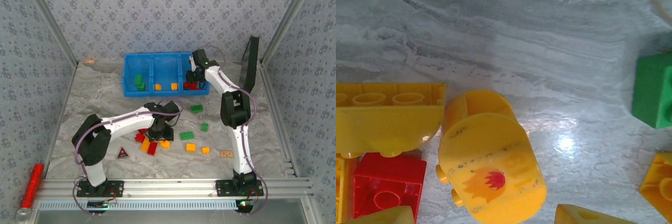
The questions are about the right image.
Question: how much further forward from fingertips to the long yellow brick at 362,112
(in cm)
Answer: Projected onto the approach axis, the distance from the fingertips to the long yellow brick at 362,112 comes to 1.0 cm.

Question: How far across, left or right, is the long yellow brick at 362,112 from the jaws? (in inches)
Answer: Measured sideways from the fingers, the position of the long yellow brick at 362,112 is 1.7 in to the left.

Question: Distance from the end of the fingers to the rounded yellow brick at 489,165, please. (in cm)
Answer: The distance separating the rounded yellow brick at 489,165 from the fingertips is 2.1 cm.

